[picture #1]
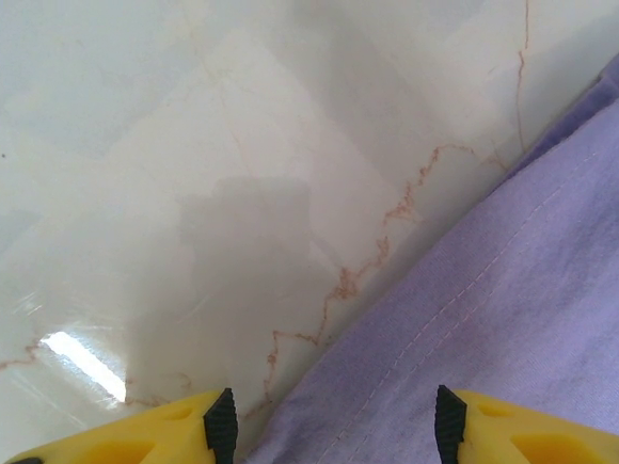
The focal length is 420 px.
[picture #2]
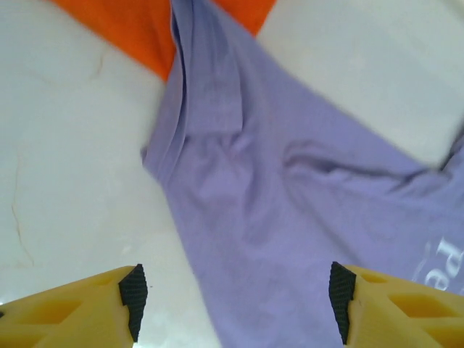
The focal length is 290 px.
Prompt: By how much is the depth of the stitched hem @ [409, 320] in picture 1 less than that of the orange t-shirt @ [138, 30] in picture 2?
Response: 124 mm.

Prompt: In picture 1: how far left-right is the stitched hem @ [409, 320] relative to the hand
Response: Right by 18 mm.

